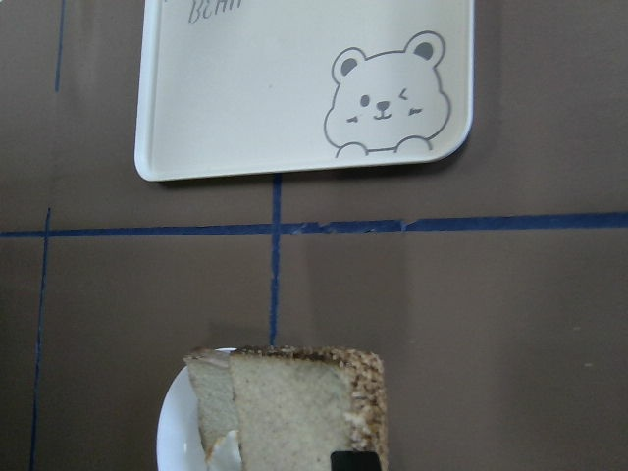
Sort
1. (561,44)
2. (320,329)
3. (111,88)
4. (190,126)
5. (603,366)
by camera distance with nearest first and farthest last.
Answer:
1. (603,366)
2. (561,44)
3. (320,329)
4. (190,126)
5. (111,88)

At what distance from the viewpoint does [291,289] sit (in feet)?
1.359

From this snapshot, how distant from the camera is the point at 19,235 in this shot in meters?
0.659

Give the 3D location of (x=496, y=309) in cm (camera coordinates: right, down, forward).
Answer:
(13.1, 5.4, 32.5)

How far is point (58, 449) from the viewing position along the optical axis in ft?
1.878

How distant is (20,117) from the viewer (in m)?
0.688

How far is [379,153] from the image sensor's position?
0.379 metres

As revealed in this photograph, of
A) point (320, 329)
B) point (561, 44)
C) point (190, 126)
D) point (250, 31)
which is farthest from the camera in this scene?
point (190, 126)

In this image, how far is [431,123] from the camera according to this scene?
1.177ft

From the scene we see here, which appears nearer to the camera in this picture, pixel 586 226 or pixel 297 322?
pixel 586 226

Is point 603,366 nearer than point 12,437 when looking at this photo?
Yes

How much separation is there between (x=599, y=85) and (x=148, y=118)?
1.459ft

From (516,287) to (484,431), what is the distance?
10.5 centimetres

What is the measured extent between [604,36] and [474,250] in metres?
0.168

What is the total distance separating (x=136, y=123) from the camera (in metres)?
0.533

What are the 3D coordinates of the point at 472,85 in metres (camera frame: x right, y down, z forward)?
(0.121, -0.113, 0.346)

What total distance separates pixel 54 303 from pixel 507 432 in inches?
22.21

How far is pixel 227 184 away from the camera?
46.5 centimetres

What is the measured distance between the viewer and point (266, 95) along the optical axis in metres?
0.446

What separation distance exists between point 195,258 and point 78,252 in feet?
0.686

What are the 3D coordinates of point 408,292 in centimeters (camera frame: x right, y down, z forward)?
(7.5, 4.7, 35.8)

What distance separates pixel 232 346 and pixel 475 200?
0.265 m

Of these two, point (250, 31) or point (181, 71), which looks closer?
point (250, 31)
